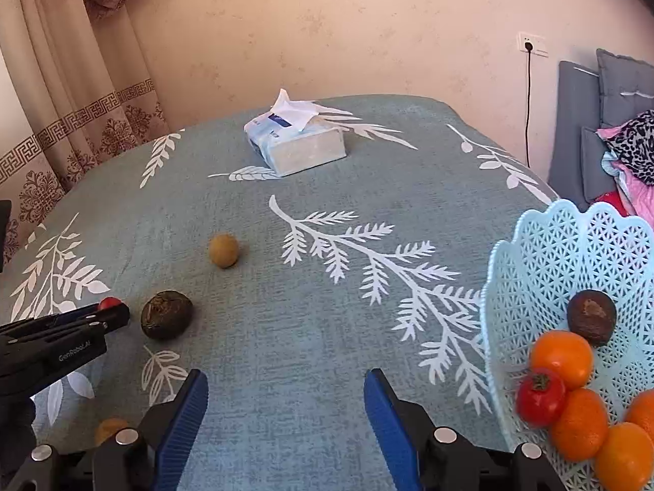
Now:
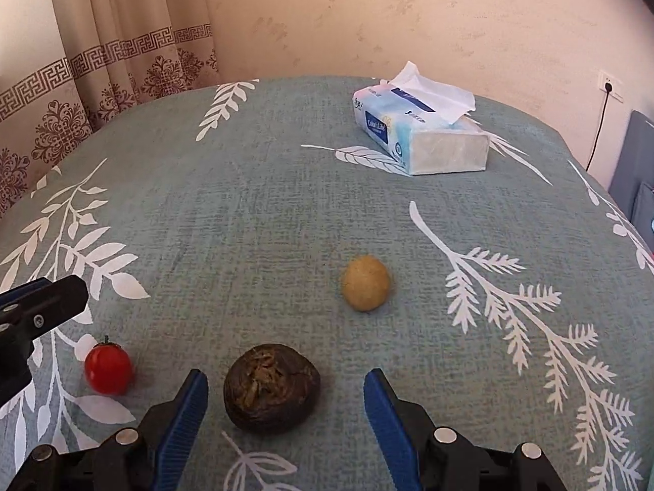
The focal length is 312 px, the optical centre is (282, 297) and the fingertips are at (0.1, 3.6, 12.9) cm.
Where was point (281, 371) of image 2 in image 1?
[165, 299]
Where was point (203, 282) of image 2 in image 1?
[139, 274]
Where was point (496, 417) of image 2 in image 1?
[311, 311]
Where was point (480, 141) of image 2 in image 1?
[332, 135]
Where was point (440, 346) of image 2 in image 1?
[272, 276]
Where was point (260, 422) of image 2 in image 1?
[153, 327]
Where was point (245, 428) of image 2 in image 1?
[149, 334]
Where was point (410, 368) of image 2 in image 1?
[249, 292]
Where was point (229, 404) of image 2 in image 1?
[141, 323]
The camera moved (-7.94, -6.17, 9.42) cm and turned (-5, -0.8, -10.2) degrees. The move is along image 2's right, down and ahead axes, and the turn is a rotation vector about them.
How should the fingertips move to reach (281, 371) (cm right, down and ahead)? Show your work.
In image 1: (165, 299)
Lens distortion: small
With the camera's turn undone = (165, 299) rotated by (5, 0.8, 10.2) degrees = (173, 251)
Shift in y = 251 - 371 = -120 px
Pixels from centre = 251 - 297 = -46 px
Depth = (focal length * move down - pixels from centre * move ahead) / shift = (312 * (-6.17) - (-46) * 9.42) / (-120) = (-1925.04 - (-433.32)) / (-120) = -1491.72 / (-120) = 12.4 cm
Right of the camera = (x - centre x) * depth / focal length = (281 - 282) * 12.4 / 312 = 0.0 cm
Down from the camera = (y - centre y) * depth / focal length = (371 - 297) * 12.4 / 312 = 2.9 cm
Offset = (right, down, depth) - fingertips = (0.0, 2.9, 12.4) - (0.1, 3.6, 12.9) = (-0.1, -0.7, -0.5) cm
Between the fingers? yes
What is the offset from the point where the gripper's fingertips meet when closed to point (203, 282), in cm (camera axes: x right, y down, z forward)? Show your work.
In image 1: (139, 274)
Lens distortion: too large to triangulate
Depth ~ 18.5 cm
Right of the camera = (x - centre x) * depth / focal length = (203 - 282) * 18.5 / 312 = -4.7 cm
Down from the camera = (y - centre y) * depth / focal length = (282 - 297) * 18.5 / 312 = -0.9 cm
Offset = (right, down, depth) - fingertips = (-4.7, -0.9, 18.5) - (0.1, 3.6, 12.9) = (-4.8, -4.5, 5.6) cm
Between the fingers? no
